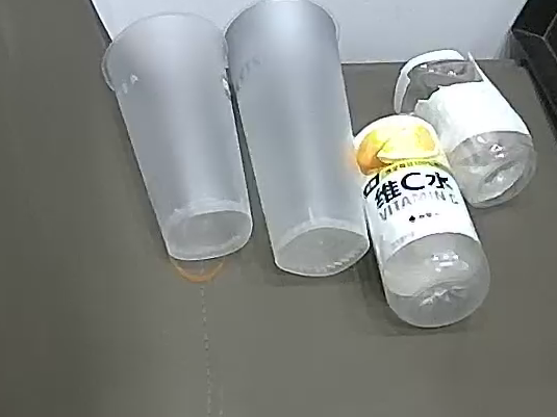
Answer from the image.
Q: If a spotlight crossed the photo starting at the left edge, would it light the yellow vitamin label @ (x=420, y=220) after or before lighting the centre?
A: after
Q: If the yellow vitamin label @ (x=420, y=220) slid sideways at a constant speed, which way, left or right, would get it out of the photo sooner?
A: right
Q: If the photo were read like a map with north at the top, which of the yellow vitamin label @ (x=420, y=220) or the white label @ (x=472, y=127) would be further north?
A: the white label
